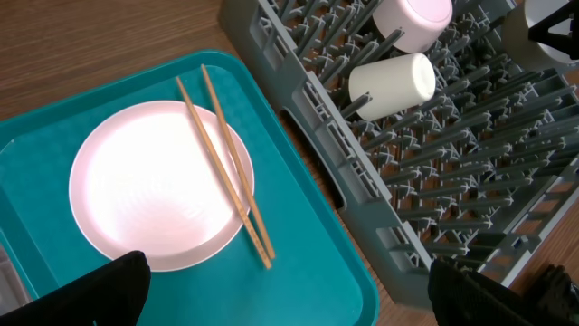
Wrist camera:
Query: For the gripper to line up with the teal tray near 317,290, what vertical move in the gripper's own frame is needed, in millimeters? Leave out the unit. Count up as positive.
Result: -228
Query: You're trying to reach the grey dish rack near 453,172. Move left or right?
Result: right
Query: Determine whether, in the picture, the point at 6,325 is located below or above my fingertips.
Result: below
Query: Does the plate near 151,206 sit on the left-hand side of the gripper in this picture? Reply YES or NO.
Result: YES
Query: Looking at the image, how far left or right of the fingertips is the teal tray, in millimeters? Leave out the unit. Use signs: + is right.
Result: +34
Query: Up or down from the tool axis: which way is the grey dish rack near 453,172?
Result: down
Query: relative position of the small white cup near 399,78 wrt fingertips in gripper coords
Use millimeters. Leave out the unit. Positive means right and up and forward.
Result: (+125, +12, +274)
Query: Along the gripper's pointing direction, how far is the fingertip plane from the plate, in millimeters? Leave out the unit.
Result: 195
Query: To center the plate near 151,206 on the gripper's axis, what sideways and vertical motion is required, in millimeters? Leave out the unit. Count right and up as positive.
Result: (-151, -111)
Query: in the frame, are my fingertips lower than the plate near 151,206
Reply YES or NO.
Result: YES
